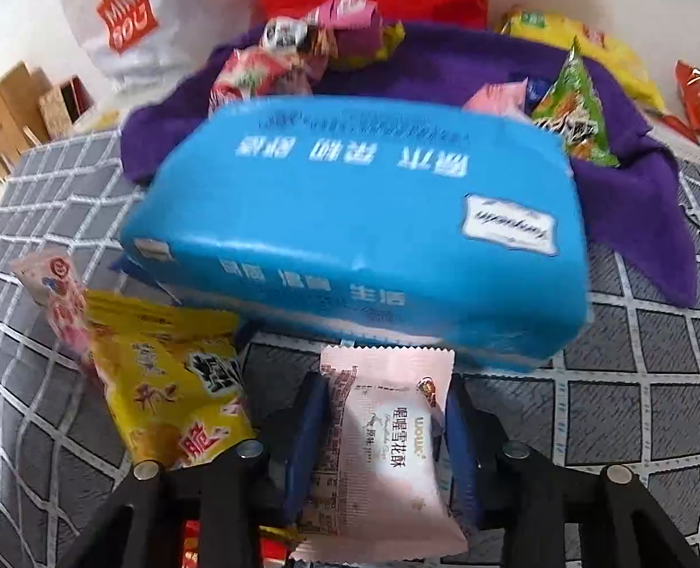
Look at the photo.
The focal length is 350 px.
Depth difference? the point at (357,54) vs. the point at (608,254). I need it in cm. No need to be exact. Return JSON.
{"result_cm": 8}
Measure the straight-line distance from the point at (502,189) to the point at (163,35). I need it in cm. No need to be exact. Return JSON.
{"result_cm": 40}
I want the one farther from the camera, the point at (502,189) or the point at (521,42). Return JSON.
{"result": "point at (521,42)"}
